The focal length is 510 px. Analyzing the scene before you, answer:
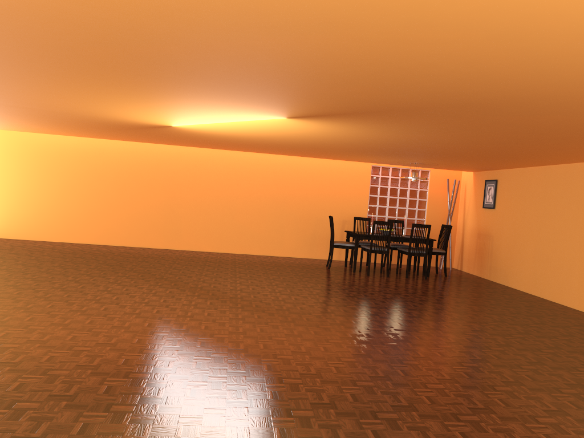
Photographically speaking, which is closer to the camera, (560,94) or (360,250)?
(560,94)

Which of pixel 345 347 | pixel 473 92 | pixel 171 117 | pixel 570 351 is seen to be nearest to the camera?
pixel 473 92

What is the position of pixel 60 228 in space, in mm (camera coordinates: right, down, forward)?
(-3807, 155, 8326)

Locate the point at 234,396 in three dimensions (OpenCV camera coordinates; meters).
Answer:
(-0.29, 0.90, 2.57)

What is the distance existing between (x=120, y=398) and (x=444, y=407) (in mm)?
1640

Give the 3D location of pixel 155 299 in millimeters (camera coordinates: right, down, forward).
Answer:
(-1247, 740, 4638)

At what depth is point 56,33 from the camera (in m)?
2.39

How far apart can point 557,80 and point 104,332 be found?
3152 millimetres

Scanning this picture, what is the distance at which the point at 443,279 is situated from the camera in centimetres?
749

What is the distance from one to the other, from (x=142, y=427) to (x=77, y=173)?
6.99 meters

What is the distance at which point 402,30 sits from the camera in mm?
1979

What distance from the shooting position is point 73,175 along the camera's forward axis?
8.31 meters

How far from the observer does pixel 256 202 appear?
868 centimetres

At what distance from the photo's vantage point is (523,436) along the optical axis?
2367 mm

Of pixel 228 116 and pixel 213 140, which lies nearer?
pixel 228 116

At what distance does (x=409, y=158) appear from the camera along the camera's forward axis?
7182 mm

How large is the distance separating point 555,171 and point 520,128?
9.65ft

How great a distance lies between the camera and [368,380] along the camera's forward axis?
9.72ft

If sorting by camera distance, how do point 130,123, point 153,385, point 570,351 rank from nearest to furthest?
1. point 153,385
2. point 570,351
3. point 130,123

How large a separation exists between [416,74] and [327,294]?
3354 mm

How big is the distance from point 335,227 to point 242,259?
71.9 inches

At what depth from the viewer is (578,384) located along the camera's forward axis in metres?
3.18

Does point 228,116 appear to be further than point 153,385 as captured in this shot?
Yes
